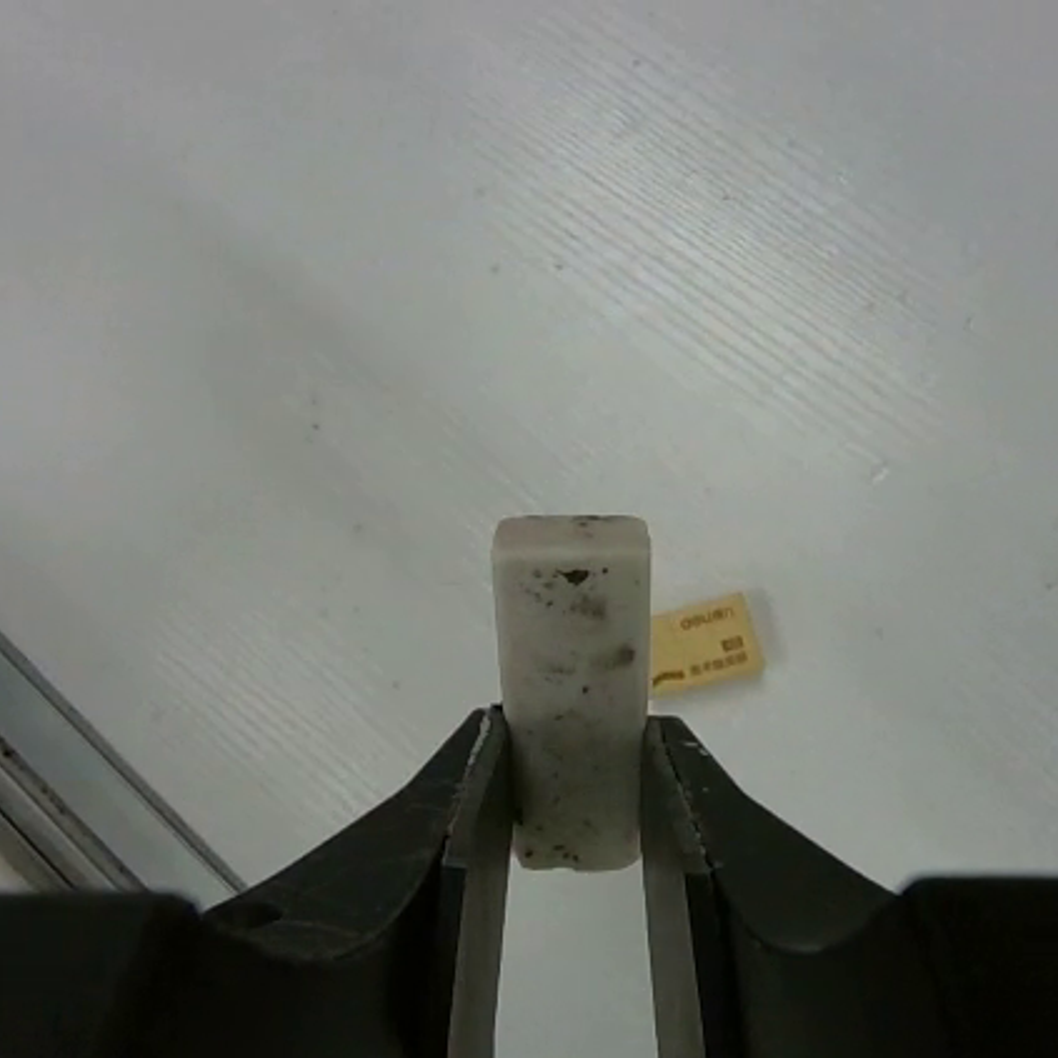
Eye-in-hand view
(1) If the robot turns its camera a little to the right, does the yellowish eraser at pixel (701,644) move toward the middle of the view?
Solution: yes
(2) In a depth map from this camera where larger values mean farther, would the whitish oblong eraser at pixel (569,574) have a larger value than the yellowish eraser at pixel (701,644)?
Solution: no
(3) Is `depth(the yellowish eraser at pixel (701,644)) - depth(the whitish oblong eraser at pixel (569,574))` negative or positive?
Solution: positive
